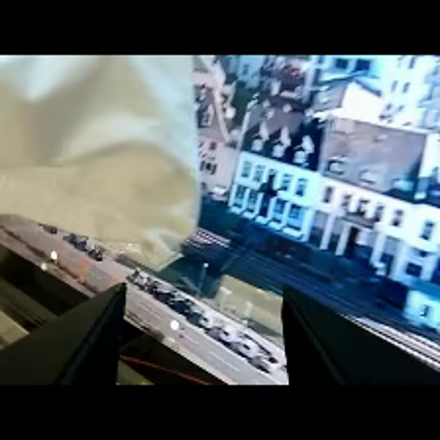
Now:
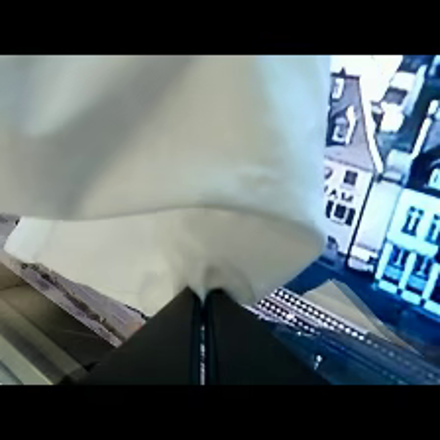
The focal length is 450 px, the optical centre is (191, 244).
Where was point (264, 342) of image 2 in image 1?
on the gripper
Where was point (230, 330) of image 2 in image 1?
on the gripper
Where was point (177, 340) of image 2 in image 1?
on the gripper
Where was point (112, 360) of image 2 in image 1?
on the gripper
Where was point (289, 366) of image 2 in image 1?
on the gripper
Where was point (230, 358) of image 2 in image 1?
on the gripper
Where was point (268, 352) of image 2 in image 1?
on the gripper
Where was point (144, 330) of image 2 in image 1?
on the gripper
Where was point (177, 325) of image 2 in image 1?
on the gripper
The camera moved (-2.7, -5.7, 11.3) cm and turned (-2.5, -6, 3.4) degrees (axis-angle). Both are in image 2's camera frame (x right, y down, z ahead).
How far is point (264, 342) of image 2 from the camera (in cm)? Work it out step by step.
Match in image 1: it moves with the camera, so can't triangulate
Depth by eye: about 11.6 cm
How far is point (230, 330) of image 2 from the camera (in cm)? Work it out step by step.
Match in image 1: it moves with the camera, so can't triangulate
Depth by eye: about 12.4 cm
